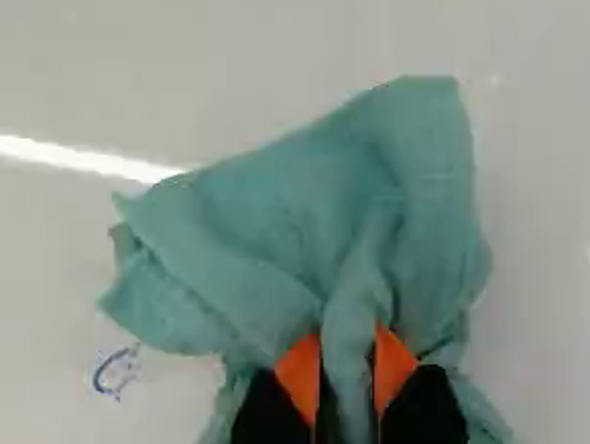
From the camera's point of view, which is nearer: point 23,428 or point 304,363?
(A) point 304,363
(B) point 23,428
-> A
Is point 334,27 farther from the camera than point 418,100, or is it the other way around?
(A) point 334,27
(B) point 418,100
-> A
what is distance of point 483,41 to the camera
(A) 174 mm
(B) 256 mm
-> B
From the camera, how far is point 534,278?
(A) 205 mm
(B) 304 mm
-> A
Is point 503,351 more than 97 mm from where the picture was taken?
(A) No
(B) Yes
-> B
